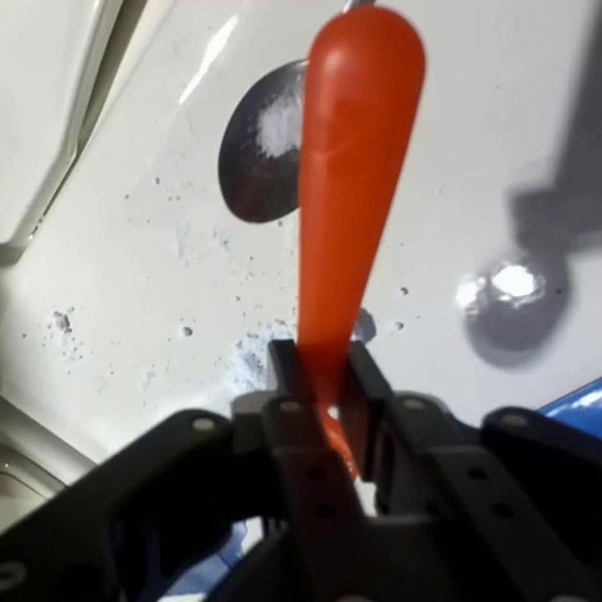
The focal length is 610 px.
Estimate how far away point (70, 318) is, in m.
0.331
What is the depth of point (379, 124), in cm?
9.7
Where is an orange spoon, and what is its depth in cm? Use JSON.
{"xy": [368, 57], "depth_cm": 9.1}
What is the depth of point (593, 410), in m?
0.244
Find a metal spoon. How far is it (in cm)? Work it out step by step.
Pixel: (260, 140)
Edges: (255, 222), (264, 75)
Size in the image = √((264 - 255)² + (222 - 75)²) = 147 px
Real size ≈ 5.2 cm
Distance from the camera = focal length · real size / size in the image = 610 · 5.2 / 147 = 21.6 cm
